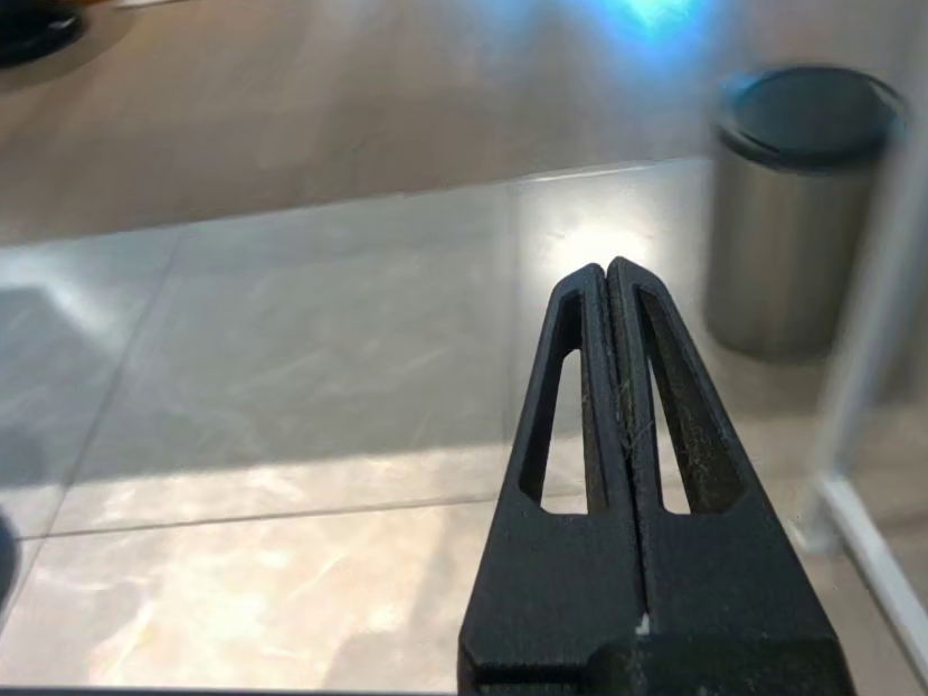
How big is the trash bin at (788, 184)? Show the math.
True size ≈ 35.5 cm
Edges: (737, 349), (825, 66)
Size in the image = √((825 − 737)² + (349 − 66)²) = 296 px
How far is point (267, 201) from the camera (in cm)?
127.7
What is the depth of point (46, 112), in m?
1.59
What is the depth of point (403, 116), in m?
1.40
